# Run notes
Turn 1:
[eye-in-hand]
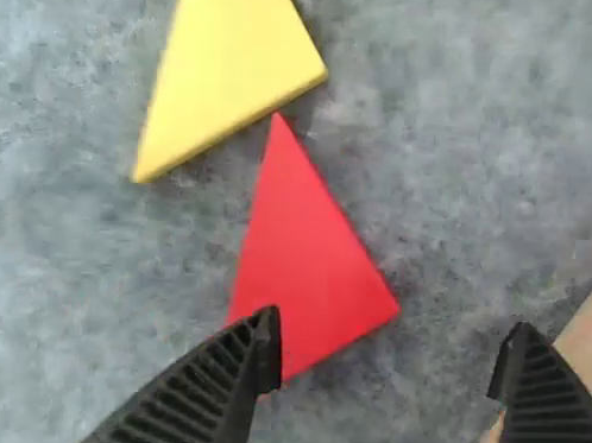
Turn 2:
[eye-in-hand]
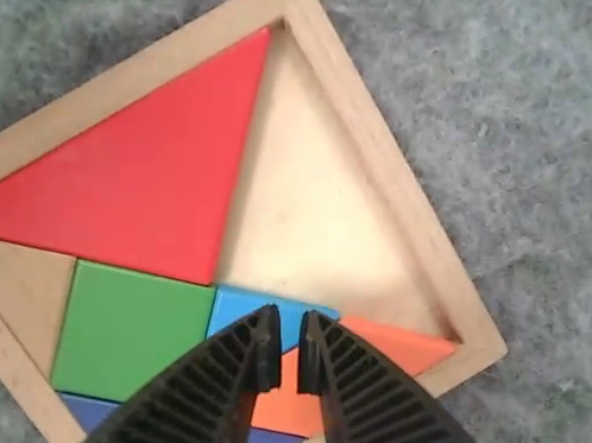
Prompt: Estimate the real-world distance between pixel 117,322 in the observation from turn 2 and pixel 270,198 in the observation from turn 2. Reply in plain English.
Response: Close to 52 mm.

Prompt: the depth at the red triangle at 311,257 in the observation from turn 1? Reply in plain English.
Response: 171 mm from the camera.

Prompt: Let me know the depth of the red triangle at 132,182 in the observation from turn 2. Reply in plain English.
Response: It's about 140 mm away.

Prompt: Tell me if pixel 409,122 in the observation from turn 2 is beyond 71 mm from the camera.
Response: Yes.

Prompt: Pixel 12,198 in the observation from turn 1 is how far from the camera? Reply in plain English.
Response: 199 mm from the camera.

